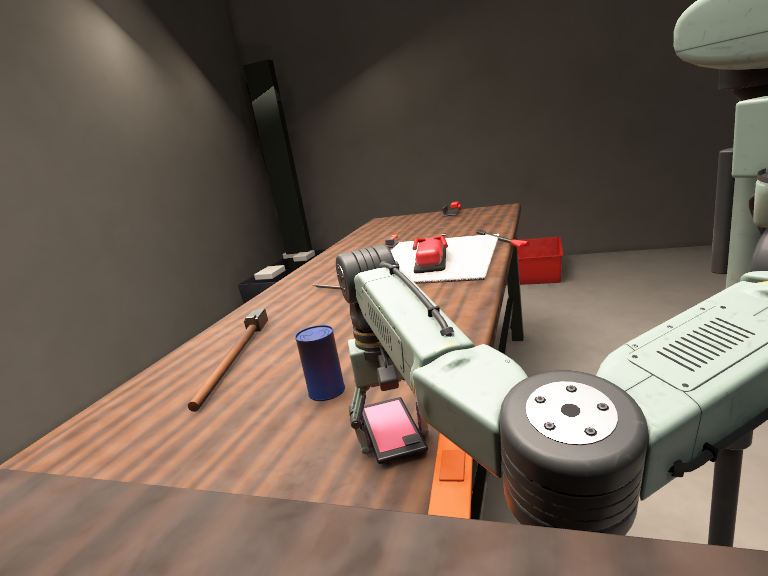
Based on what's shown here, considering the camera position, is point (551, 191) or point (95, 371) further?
point (551, 191)

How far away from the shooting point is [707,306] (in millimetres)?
414

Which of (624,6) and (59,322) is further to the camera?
(624,6)

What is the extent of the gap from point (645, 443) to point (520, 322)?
2297mm

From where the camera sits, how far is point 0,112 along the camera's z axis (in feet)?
7.492

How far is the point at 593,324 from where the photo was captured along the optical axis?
103.06 inches

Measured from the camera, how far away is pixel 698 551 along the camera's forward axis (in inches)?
8.44

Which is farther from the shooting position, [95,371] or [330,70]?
[330,70]

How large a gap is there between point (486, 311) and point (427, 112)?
10.027 feet

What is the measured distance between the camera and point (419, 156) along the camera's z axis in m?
3.967

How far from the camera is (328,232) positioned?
4.448m

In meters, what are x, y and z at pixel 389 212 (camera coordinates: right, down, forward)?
(0.048, -0.660, 4.207)

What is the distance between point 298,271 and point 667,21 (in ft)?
10.198

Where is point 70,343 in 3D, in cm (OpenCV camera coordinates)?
(-166.5, 29.5, 255.5)

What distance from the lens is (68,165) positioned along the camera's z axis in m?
2.595

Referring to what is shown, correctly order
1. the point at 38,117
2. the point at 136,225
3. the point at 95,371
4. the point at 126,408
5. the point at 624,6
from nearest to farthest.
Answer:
the point at 126,408 < the point at 38,117 < the point at 95,371 < the point at 136,225 < the point at 624,6

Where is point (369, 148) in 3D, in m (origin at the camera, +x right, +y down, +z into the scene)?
(-0.123, -1.180, 4.068)

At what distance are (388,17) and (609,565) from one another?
4.103m

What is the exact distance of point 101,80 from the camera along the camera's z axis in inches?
110.92

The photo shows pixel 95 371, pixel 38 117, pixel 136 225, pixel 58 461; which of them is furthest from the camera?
pixel 136 225

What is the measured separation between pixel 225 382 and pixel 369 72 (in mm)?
3451

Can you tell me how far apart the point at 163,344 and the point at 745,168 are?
3.259 m

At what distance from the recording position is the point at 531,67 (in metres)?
3.511
